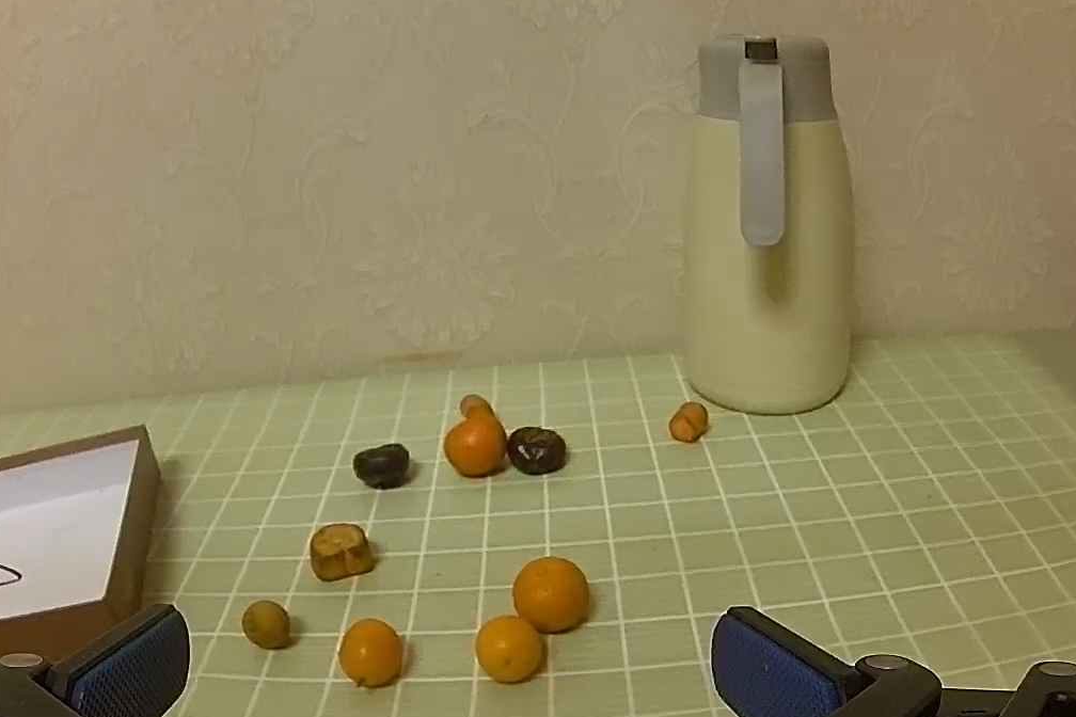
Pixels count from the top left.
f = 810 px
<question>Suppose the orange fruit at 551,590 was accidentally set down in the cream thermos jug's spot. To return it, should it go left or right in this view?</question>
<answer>left</answer>
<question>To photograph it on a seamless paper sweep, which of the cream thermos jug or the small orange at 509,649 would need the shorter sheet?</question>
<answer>the small orange</answer>
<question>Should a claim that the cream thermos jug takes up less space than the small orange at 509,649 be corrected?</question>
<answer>yes</answer>
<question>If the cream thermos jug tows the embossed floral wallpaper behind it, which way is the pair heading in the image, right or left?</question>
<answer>right</answer>
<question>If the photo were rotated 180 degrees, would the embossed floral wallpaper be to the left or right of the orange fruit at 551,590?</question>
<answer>right</answer>
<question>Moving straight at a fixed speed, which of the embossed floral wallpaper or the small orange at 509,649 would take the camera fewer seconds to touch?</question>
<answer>the small orange</answer>
